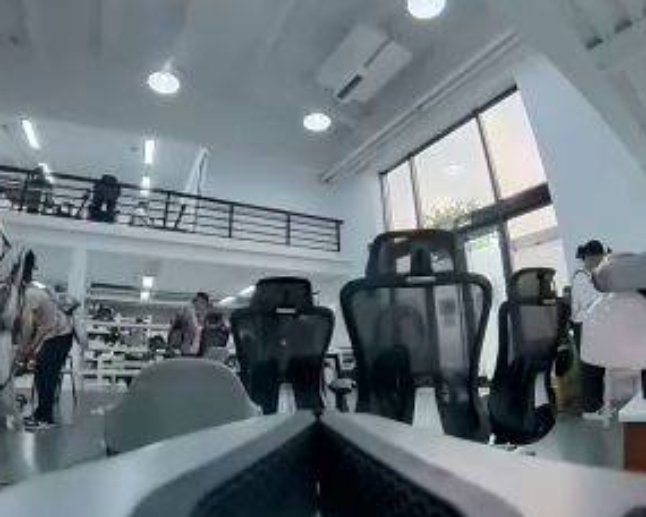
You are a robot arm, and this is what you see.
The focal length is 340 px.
Estimate the distance that separates the surface at <599, 318> and the surface at <490, 105>.
A) 337 cm
B) 564 cm
C) 944 cm
D) 1580 cm
B
Roughly how far is the surface at <592, 393> from the surface at <164, 264> in the actual scene?
A) 842 cm
B) 1220 cm
C) 581 cm
D) 401 cm
C
Give the 3D distance separating the surface at <463, 103> and the surface at <41, 125>.
A) 1450 cm
B) 696 cm
B
Estimate how far from the lens the surface at <599, 318> is.
A) 26 cm
B) 48 cm
A
As seen in the photo, which lies farther from the camera: the surface at <164, 264> or the surface at <592, 393>?
A) the surface at <164, 264>
B) the surface at <592, 393>
A
What's the depth of the surface at <508, 164> in this frame?
A) 454 cm
B) 294 cm
A
The surface at <41, 125> is how far from the camera?
A) 450 cm
B) 272 cm
A
